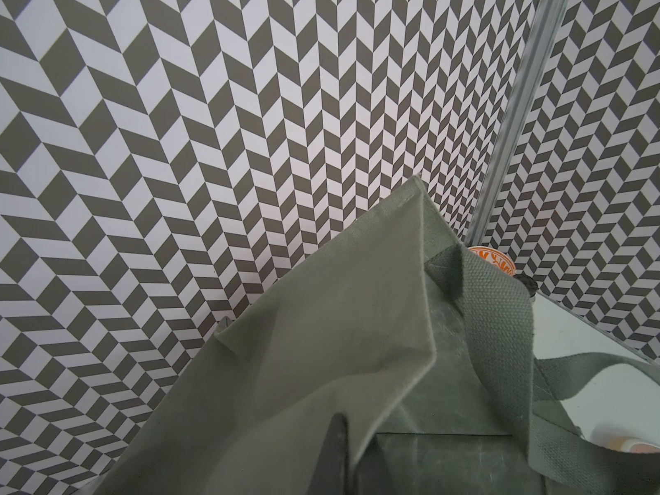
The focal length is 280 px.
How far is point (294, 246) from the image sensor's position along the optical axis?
398 millimetres

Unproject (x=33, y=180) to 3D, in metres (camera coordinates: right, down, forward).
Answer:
(-0.227, -0.047, 0.217)

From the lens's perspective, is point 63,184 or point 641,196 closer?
point 63,184

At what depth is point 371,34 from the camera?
0.31 meters

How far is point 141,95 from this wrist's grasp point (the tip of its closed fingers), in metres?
0.27

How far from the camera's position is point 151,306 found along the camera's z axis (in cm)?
31.9

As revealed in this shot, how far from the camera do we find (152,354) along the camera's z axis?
0.35 metres

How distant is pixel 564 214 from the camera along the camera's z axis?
1.771ft

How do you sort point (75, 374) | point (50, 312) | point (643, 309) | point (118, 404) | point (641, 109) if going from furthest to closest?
point (643, 309)
point (641, 109)
point (118, 404)
point (75, 374)
point (50, 312)

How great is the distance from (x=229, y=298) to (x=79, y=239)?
170 millimetres

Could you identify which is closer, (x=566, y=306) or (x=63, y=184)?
(x=63, y=184)

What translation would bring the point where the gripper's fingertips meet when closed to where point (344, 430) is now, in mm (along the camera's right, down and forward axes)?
(3, -4, -13)

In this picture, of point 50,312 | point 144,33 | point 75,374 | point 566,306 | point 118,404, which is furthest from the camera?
point 566,306

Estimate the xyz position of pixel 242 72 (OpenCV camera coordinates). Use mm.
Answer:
(-79, -149, 262)

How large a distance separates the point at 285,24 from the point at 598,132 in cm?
51.9

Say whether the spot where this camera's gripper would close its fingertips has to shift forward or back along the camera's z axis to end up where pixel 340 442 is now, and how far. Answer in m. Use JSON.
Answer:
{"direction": "back", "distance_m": 0.019}

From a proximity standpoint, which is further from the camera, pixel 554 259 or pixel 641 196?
pixel 554 259

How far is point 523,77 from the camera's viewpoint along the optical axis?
1.606 feet

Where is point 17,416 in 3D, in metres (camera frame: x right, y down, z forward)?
(-0.334, 0.169, 0.290)

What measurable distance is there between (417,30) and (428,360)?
1.252 feet

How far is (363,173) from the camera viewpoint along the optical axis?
40.5 centimetres

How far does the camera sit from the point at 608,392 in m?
0.44

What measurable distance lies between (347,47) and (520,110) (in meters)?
0.40

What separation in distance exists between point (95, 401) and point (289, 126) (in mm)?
390

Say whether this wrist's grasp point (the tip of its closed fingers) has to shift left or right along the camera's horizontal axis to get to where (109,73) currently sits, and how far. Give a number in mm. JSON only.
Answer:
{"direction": "left", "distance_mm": 165}

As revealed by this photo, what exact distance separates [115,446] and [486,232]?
0.81 m

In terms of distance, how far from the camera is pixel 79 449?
0.35 meters
